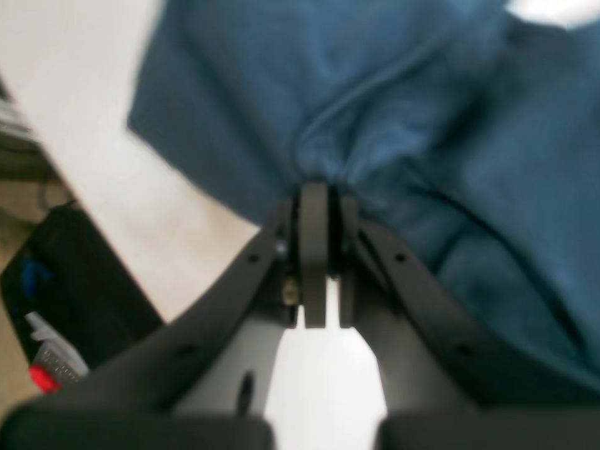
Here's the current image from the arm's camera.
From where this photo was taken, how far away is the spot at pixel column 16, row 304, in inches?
28.5in
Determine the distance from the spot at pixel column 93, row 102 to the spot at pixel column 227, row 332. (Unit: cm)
30.0cm
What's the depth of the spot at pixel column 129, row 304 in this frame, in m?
0.620m
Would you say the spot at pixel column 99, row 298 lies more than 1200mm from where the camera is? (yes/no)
No
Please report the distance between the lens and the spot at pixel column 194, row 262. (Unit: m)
0.234m
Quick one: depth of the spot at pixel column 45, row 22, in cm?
32.6cm
